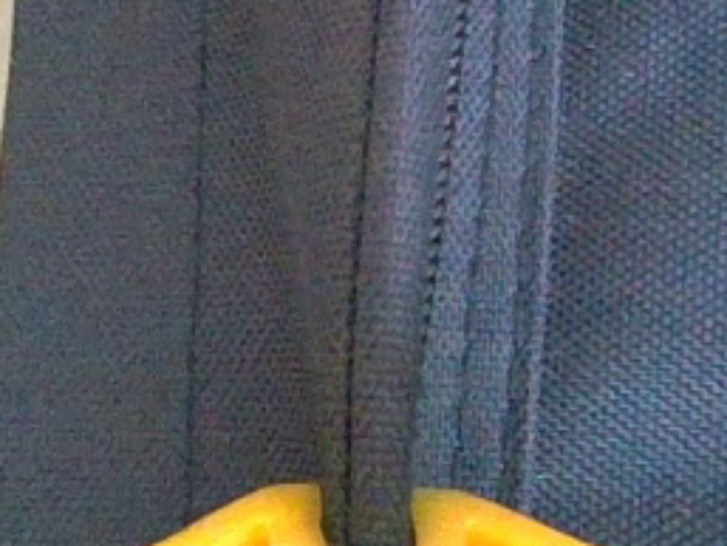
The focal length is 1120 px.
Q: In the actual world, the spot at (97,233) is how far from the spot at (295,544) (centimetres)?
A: They're about 4.3 cm apart.
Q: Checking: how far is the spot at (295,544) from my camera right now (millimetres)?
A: Estimated at 83 mm.
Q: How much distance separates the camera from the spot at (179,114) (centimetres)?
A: Roughly 11.2 cm.
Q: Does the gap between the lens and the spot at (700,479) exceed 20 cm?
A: no
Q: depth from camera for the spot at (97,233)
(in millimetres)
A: 112 mm or so.
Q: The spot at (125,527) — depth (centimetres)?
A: Roughly 10.9 cm.
